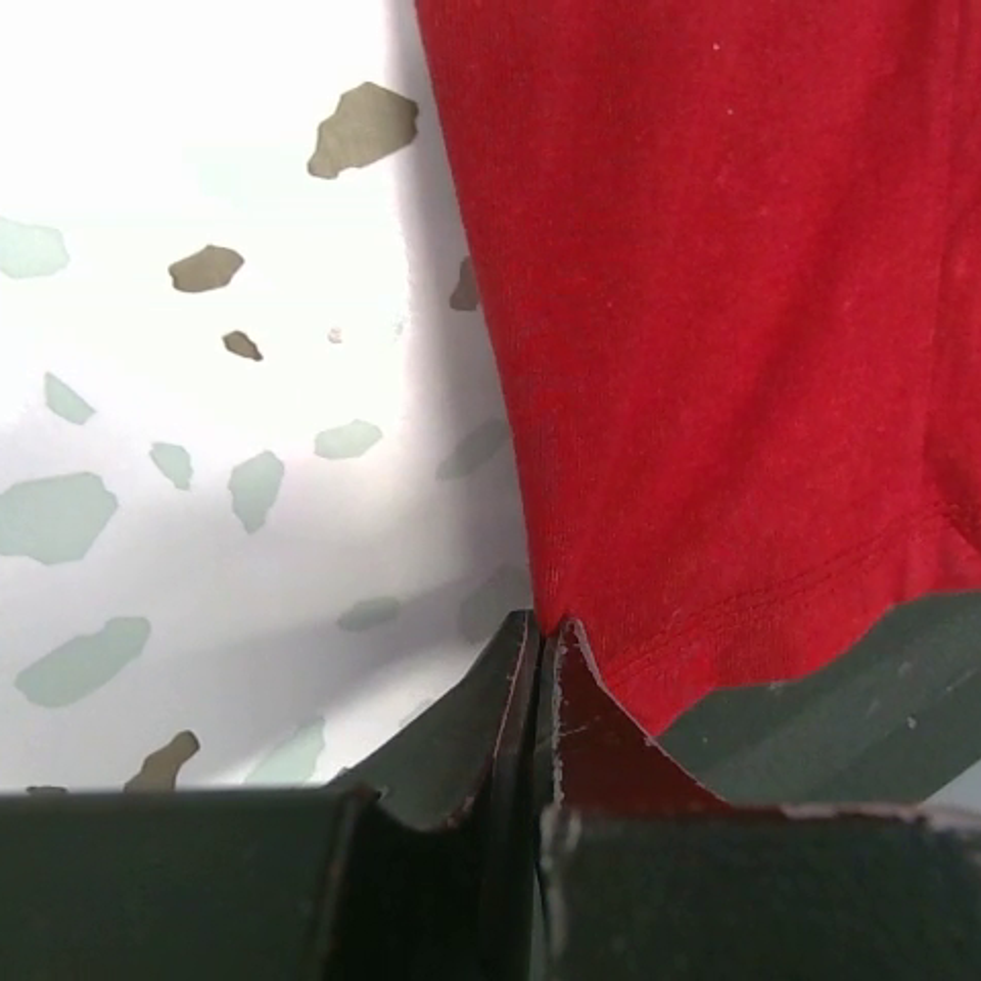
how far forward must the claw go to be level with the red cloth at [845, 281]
approx. 6.6 centimetres
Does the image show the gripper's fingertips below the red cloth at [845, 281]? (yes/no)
yes
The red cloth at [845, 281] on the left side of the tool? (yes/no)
no
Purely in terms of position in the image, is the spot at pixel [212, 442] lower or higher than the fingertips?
higher
